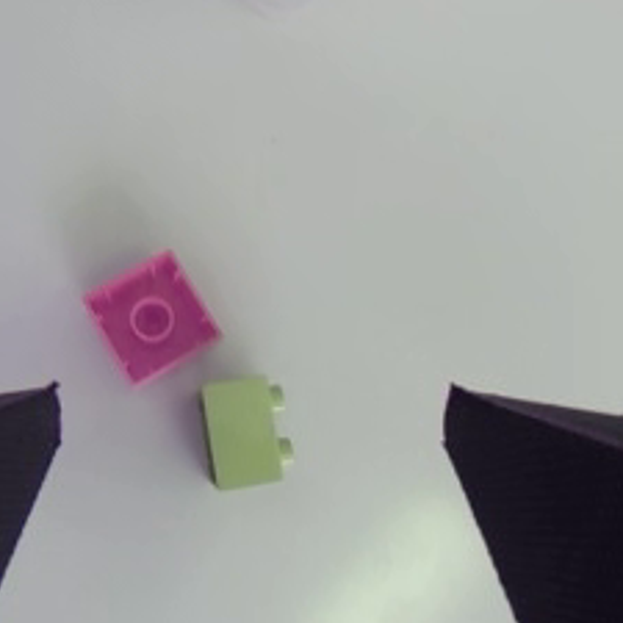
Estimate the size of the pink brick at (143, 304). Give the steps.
Physical span ≈ 3.3 cm
Edge pixels: (124, 272), (179, 363)
Span in the image = √((179 − 124)² + (363 − 272)²) = 106 px
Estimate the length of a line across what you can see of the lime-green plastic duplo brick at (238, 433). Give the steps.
Physical span ≈ 1.9 cm
Edge pixels: (209, 437), (275, 428)
Span in the image = √((275 − 209)² + (437 − 428)²) = 67 px
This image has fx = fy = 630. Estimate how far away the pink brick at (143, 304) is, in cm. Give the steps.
Distance from the camera = focal length × physical span / span in the image = 630 × 3.3 / 106 = 19.6 cm
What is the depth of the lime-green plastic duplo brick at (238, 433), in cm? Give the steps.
Distance from the camera = focal length × physical span / span in the image = 630 × 1.9 / 67 = 17.9 cm
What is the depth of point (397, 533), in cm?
19.9
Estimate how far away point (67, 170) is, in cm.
21.7
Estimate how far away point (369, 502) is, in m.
0.20
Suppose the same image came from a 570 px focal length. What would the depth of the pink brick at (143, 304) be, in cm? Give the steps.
Distance from the camera = focal length × physical span / span in the image = 570 × 3.3 / 106 = 17.7 cm
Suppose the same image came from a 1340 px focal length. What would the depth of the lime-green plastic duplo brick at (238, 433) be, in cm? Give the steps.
Distance from the camera = focal length × physical span / span in the image = 1340 × 1.9 / 67 = 38.0 cm
